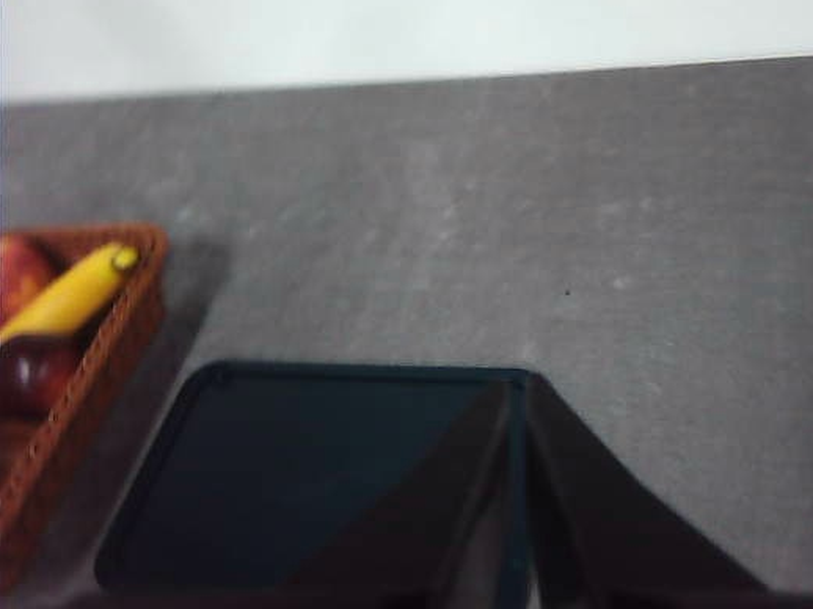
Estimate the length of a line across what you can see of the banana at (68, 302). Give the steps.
Physical span ≈ 8.8 cm
Opposite edges: (33, 333), (131, 247)
Apparent span = √((131 - 33)² + (333 - 247)²) = 130 px
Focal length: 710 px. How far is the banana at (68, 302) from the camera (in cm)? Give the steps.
Distance from the camera = focal length · physical span / apparent span = 710 · 8.8 / 130 = 48.1 cm
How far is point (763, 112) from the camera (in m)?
0.64
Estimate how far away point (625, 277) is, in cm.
53.2
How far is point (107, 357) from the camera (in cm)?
47.8
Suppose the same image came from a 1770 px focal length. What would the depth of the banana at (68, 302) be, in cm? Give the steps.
Distance from the camera = focal length · physical span / apparent span = 1770 · 8.8 / 130 = 119.8 cm
